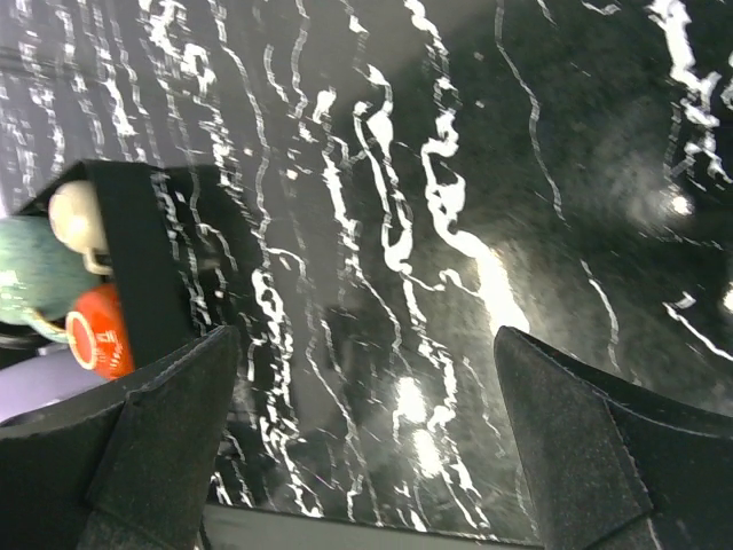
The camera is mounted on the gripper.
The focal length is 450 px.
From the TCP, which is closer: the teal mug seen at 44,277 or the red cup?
The red cup
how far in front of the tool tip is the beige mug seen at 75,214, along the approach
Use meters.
0.189 meters
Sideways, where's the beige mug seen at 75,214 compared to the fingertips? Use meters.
0.235 meters to the left
